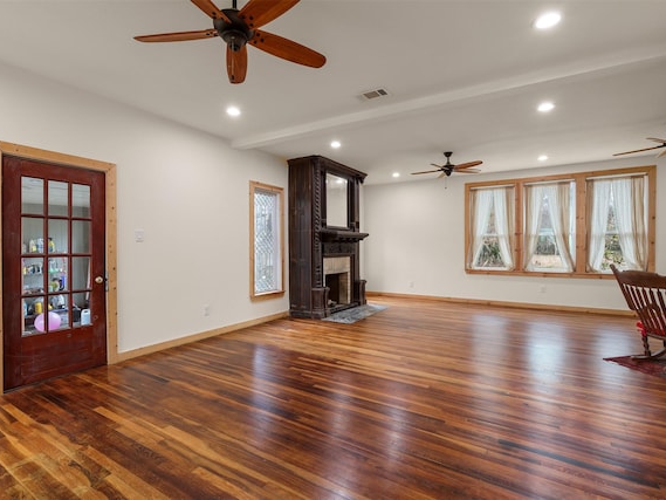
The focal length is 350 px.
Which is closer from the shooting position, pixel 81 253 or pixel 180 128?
pixel 81 253

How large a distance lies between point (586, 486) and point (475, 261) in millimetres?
5849

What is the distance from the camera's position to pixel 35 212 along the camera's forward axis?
3.15 meters

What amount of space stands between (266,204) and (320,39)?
3445mm

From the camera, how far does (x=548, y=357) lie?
3672mm

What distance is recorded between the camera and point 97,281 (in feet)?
11.7

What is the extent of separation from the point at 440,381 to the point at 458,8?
2838 mm

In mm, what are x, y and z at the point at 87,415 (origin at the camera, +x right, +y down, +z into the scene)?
(-1744, 1173, 2506)

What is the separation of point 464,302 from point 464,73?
5200mm

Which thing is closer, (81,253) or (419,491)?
(419,491)

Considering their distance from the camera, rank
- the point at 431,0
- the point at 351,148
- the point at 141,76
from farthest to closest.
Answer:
the point at 351,148
the point at 141,76
the point at 431,0

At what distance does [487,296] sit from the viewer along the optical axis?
703cm

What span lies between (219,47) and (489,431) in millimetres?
3358

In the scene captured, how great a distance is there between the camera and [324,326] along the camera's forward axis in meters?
5.28

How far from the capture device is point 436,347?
13.4 feet

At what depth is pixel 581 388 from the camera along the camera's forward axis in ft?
9.37

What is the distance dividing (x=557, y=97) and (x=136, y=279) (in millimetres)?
4839

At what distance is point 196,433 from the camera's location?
2224mm

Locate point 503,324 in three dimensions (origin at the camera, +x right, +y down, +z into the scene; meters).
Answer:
(2.60, 1.14, 5.21)

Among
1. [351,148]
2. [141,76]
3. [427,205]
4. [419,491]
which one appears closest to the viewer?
[419,491]

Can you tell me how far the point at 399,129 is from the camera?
4.47 m

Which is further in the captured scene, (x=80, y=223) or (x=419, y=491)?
(x=80, y=223)

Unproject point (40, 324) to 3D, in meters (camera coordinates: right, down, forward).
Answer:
(-2.63, 0.67, 3.18)
